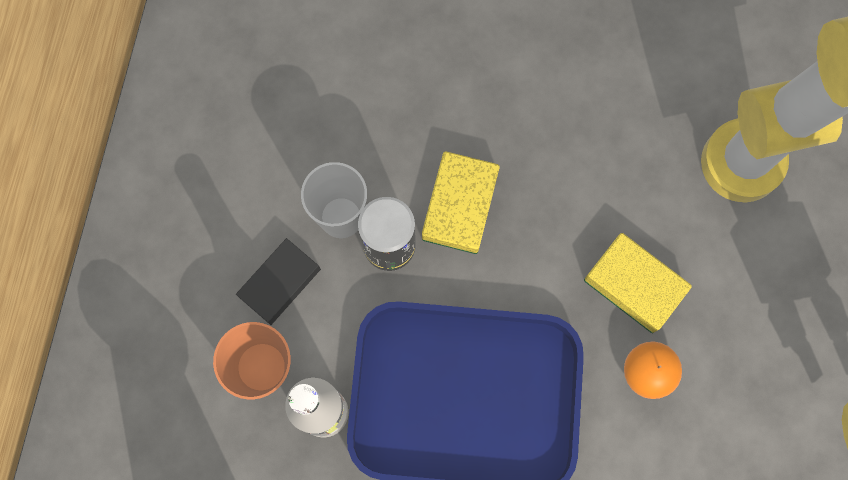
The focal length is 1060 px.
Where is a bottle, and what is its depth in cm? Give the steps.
Pixel: (316, 407)
Endpoints: (297, 427), (335, 390)
Span in pixels = sqrt((335 - 297)**2 + (427 - 390)**2) = 53 px
Actual span ~ 5.6 cm
Depth = focal length * actual span / span in pixels = 1060 * 5.6 / 53 = 112.0 cm
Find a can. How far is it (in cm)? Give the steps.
Pixel: (387, 233)
Endpoints: (360, 235), (414, 232)
Span in pixels = sqrt((414 - 360)**2 + (235 - 232)**2) = 54 px
Actual span ~ 6.2 cm
Depth = focal length * actual span / span in pixels = 1060 * 6.2 / 54 = 121.7 cm
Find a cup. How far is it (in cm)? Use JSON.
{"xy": [334, 198], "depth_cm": 135.2}
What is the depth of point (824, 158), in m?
1.372
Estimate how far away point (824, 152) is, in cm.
137.4
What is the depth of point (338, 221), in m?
1.349
